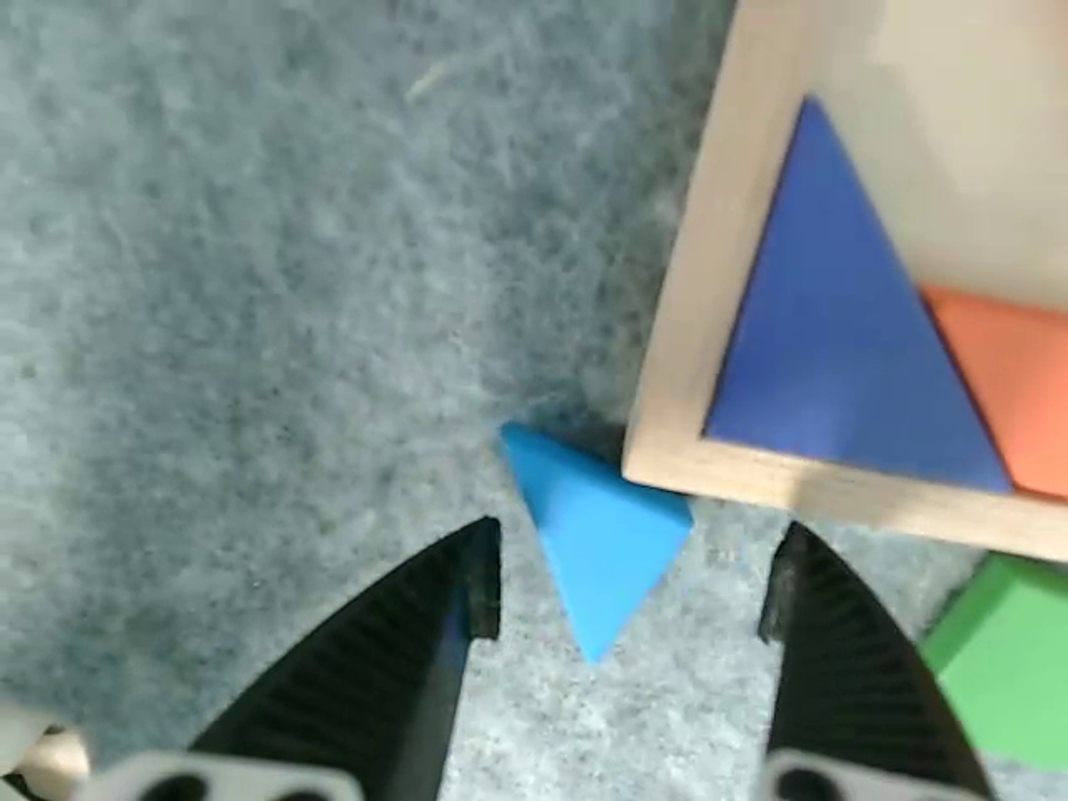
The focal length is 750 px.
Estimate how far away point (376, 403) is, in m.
0.123
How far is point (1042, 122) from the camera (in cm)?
10.0
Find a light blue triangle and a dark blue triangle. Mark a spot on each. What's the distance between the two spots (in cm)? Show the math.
Light blue triangle: at (613, 533), depth ≈ 12.2 cm
Dark blue triangle: at (840, 374), depth ≈ 10.8 cm
Offset across the image ≈ 4.0 cm
Depth offset = 12.2 − 10.8 = 1.4 cm
Distance = √(offset across the image² + depth offset²) = √(4.0² + 1.4²) = 4.2 cm
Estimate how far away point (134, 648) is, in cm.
14.5
